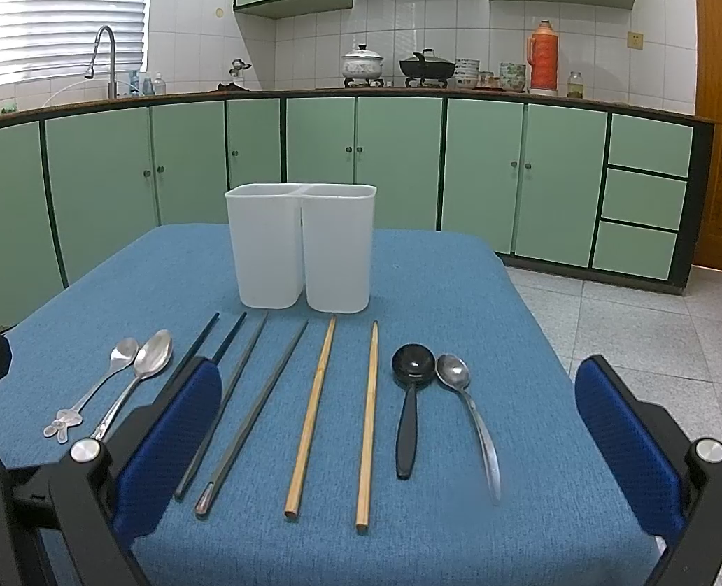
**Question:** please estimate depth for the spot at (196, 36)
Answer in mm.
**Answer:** Looks like 2084 millimetres.

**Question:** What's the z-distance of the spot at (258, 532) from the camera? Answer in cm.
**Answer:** The depth is 21.2 centimetres.

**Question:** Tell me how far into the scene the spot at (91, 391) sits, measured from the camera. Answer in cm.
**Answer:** 30.5 centimetres from the camera.

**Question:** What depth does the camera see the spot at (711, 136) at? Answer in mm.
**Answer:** Depth: 1210 millimetres.

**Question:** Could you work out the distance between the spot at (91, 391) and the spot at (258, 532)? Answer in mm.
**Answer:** Around 197 millimetres.

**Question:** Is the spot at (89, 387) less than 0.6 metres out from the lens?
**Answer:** yes

